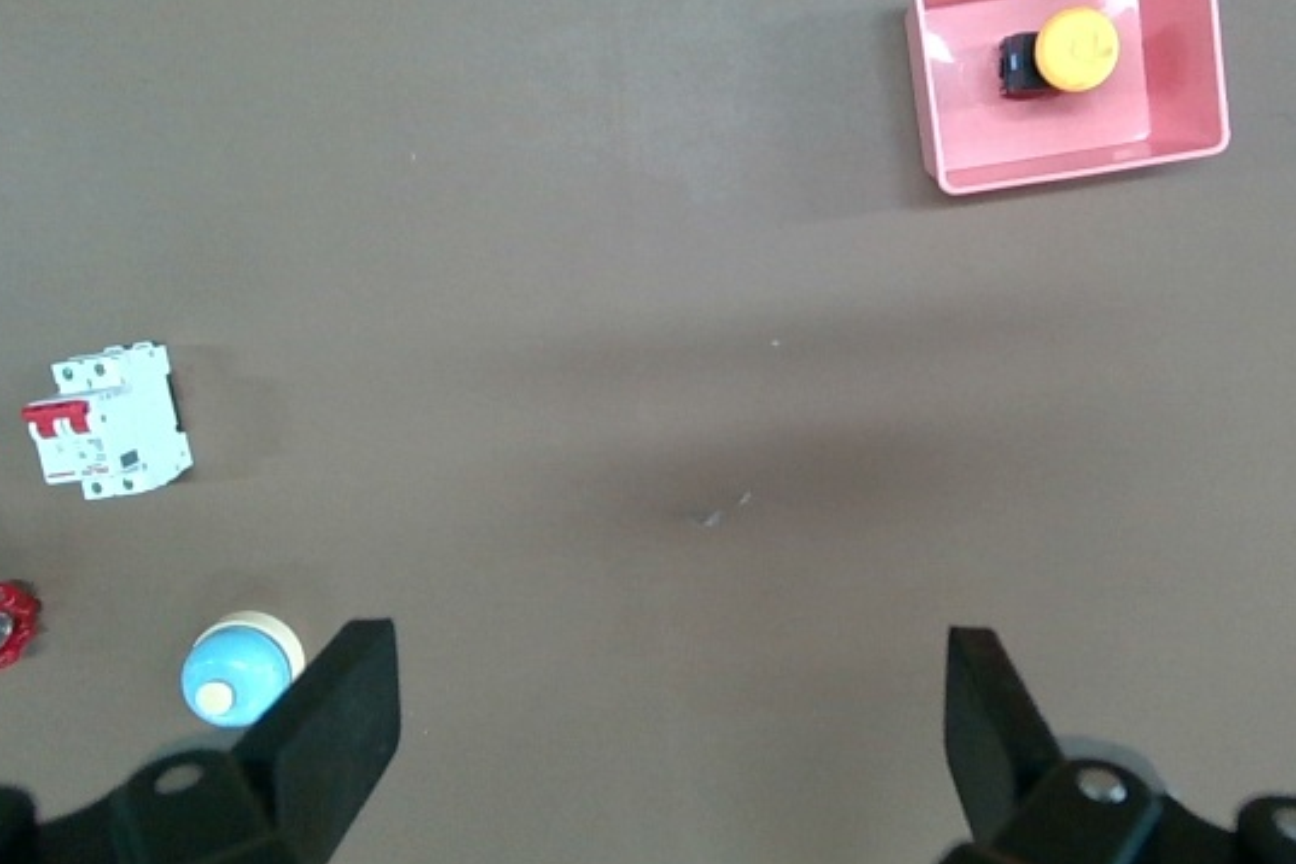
Q1. narrower than 2 cm, the yellow button at [1077, 42]?
a. No
b. Yes
A1. a

Q2. Let me check the distance from the pink box at [1162, 112] to the yellow button at [1077, 42].
a. 10.3 cm
b. 17.5 cm
c. 29.9 cm
A2. a

Q3. Need to know the nearer one: the pink box or the yellow button at [1077, 42].
a. the pink box
b. the yellow button
A3. b

